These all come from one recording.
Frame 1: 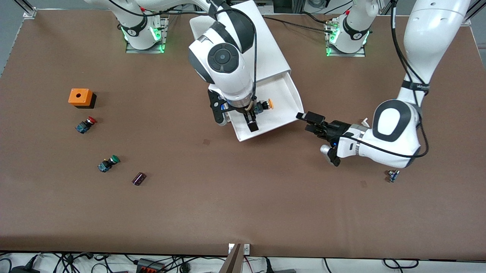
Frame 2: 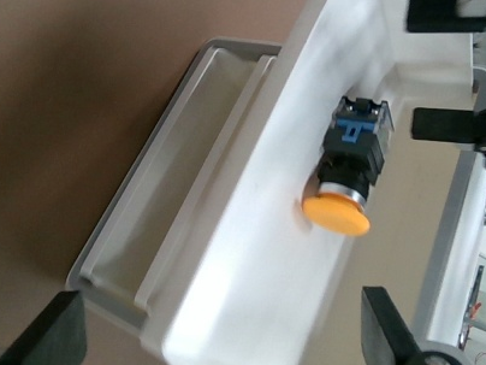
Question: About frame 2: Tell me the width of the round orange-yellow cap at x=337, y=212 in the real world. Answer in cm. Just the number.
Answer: 4.0

